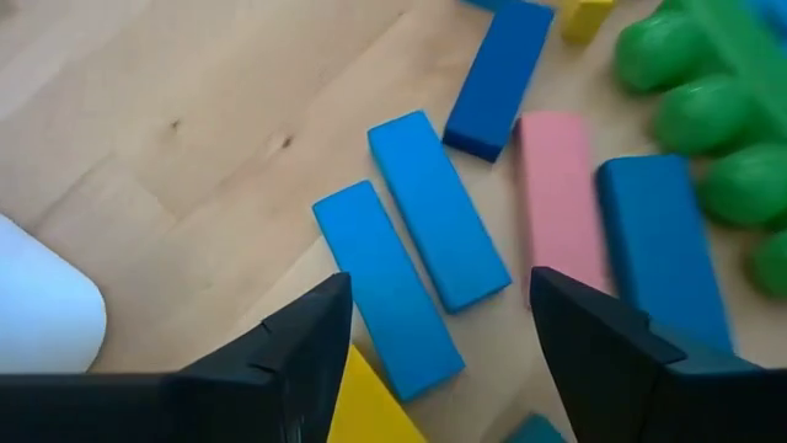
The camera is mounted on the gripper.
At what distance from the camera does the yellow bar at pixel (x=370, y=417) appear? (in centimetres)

12.7

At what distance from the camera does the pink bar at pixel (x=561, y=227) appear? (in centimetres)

14.5

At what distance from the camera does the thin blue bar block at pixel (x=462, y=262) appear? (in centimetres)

14.2

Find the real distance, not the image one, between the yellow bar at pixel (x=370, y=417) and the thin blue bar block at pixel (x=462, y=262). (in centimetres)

6.0

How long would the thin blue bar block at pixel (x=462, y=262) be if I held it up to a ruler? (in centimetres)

7.5

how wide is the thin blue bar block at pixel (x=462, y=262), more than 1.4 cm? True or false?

True.

